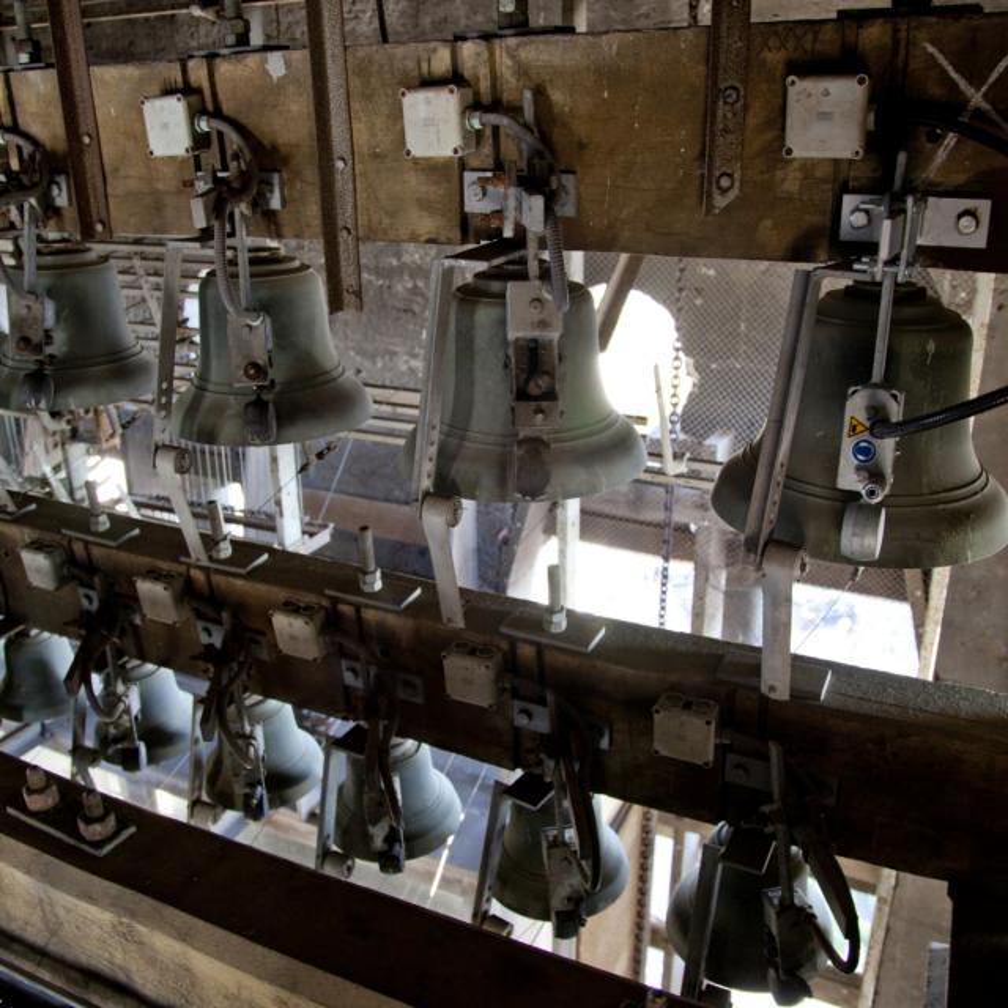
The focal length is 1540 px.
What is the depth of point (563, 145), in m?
1.780
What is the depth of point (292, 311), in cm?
207.4
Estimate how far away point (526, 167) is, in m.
1.796
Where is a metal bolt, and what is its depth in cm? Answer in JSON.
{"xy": [367, 561], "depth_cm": 208.7}
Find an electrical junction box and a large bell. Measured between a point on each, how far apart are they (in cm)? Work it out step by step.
Electrical junction box: pixel (827, 117), depth: about 162.3 cm
Large bell: pixel (490, 405), depth: about 182.1 cm
Offset in the image plane: about 45.9 cm
Depth offset = 182.1 - 162.3 = 19.8 cm
Distance = sqrt(offset in the image plane^2 + depth offset^2) = sqrt(45.9^2 + 19.8^2) = 50.0 cm
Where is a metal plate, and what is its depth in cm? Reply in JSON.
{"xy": [566, 640], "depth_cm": 194.1}
